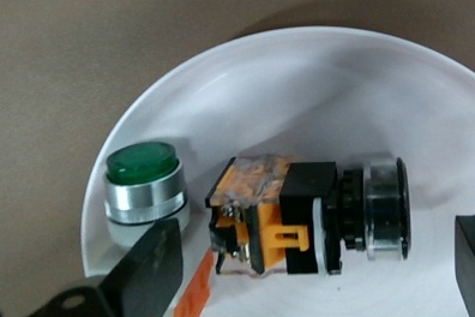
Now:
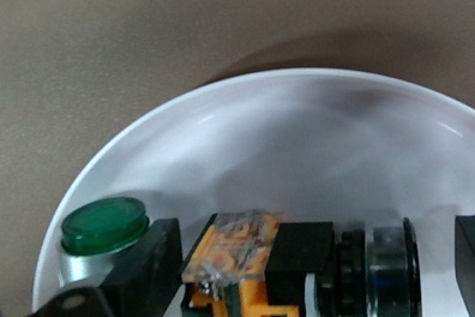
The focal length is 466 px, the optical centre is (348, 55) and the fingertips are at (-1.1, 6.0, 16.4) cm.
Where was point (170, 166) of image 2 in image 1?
[196, 115]
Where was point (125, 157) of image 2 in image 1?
[156, 107]
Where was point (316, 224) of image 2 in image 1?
[321, 164]
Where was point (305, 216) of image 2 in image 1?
[311, 159]
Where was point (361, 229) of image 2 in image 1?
[360, 168]
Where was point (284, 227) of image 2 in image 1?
[294, 166]
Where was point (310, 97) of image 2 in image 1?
[317, 54]
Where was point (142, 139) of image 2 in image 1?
[171, 92]
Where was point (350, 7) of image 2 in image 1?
out of view
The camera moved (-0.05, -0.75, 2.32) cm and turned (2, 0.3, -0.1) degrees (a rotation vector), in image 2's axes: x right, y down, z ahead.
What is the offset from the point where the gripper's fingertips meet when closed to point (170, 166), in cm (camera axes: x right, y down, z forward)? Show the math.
Match in image 1: (196, 115)
Lens distortion: small
Corrected for the turn = (196, 115) rotated by (-2, -0.3, 0.1) degrees = (192, 131)
Shift in y = 131 - 166 = -35 px
Pixels from centre = 131 - 55 = 76 px
Depth = (focal length × move down - pixels from centre × move ahead) / shift = (466 × (-0.75) - 76 × 2.32) / (-35) = (-349.5 - 176.32) / (-35) = -525.82 / (-35) = 15.0 cm
Right of the camera = (x - centre x) × depth / focal length = (170 - 348) × 15.0 / 466 = -5.7 cm
Down from the camera = (y - centre y) × depth / focal length = (166 - 55) × 15.0 / 466 = 3.6 cm
From the fingertips = (right, down, depth) - fingertips = (-5.7, 3.6, 15.0) - (-1.1, 6.0, 16.4) = (-4.6, -2.4, -1.4) cm
Would the fingertips close on that exact spot? no
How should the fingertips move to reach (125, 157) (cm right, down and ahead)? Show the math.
Match in image 1: (156, 107)
Lens distortion: small
Corrected for the turn = (156, 107) rotated by (-2, -0.3, 0.1) degrees = (152, 123)
Shift in y = 123 - 157 = -34 px
Pixels from centre = 123 - 55 = 68 px
Depth = (focal length × move down - pixels from centre × move ahead) / shift = (466 × (-0.75) - 68 × 2.32) / (-34) = (-349.5 - 157.76) / (-34) = -507.26 / (-34) = 14.9 cm
Right of the camera = (x - centre x) × depth / focal length = (125 - 348) × 14.9 / 466 = -7.1 cm
Down from the camera = (y - centre y) × depth / focal length = (157 - 55) × 14.9 / 466 = 3.3 cm
From the fingertips = (right, down, depth) - fingertips = (-7.1, 3.3, 14.9) - (-1.1, 6.0, 16.4) = (-6.0, -2.7, -1.5) cm
Would the fingertips close on that exact spot? no
